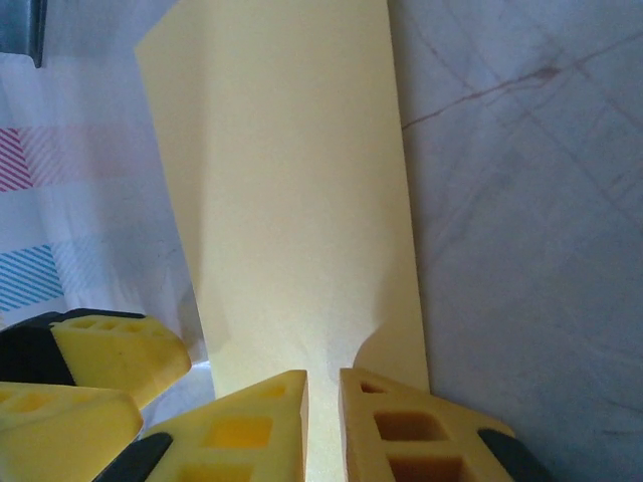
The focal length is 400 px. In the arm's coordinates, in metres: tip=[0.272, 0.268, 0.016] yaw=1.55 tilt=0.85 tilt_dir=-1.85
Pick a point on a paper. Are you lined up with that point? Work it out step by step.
Paper: pixel (291, 201)
Going straight down, the gripper lands at: (340, 381)
Offset right in the picture ~ -0.014 m
Offset up in the picture ~ 0.044 m
Picture right, in the arm's axes = (cos(yaw), sin(yaw)) = (cos(1.55), sin(1.55)) = (0.021, 1.000)
Picture up, in the arm's axes = (-sin(yaw), cos(yaw)) = (-1.000, 0.021)
Move = offset right * picture right + offset up * picture up = -0.014 * (0.021, 1.000) + 0.044 * (-1.000, 0.021) = (-0.044, -0.013) m
Target = tip + move = (0.272, 0.268) + (-0.044, -0.013) = (0.228, 0.255) m
Distance to move = sqrt((-0.044)**2 + (-0.013)**2) = 0.046 m
Lined up (within 0.02 m)? 0.046 >= 0.02, so no
